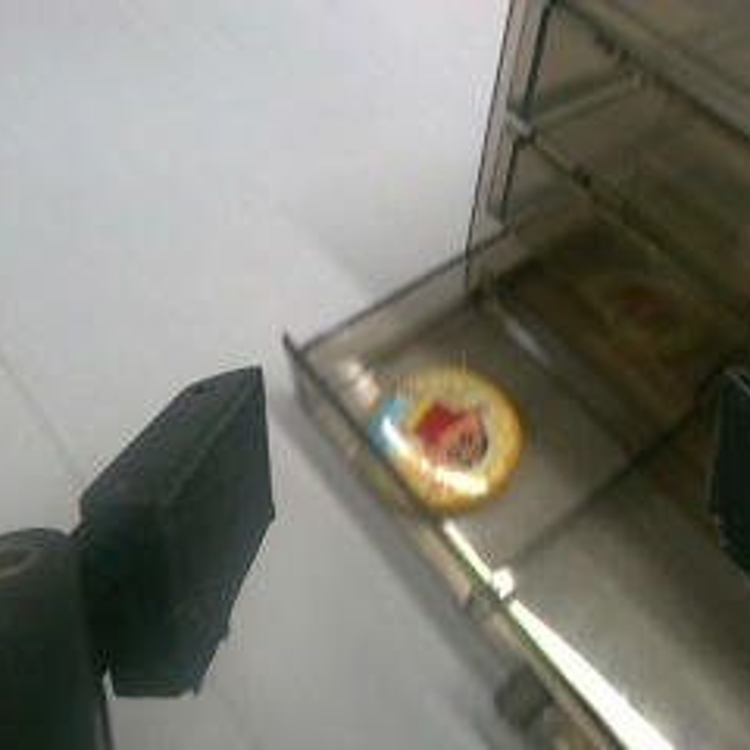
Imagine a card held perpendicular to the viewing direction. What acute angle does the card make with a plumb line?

56 degrees

